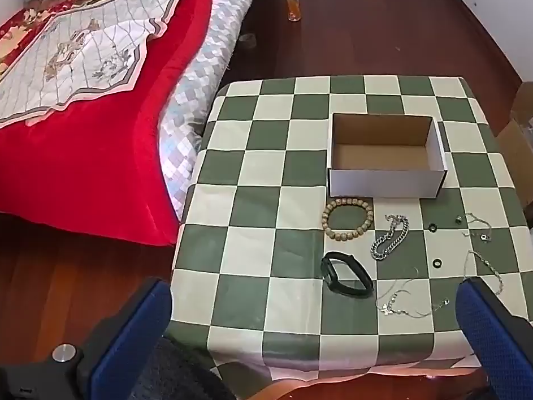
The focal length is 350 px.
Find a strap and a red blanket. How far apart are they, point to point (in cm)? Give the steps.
Strap: pixel (329, 275), depth ≈ 46.8 cm
Red blanket: pixel (84, 170), depth ≈ 64.8 cm
Difference across the image ≈ 54.8 cm
Depth difference = 64.8 - 46.8 = 18.0 cm
Total distance = sqrt(difference across the image^2 + depth difference^2) = sqrt(54.8^2 + 18.0^2) = 57.7 cm
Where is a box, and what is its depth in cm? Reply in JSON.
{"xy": [380, 155], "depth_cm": 60.3}
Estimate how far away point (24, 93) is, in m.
0.79
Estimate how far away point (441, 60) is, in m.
1.55
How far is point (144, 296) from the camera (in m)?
0.09
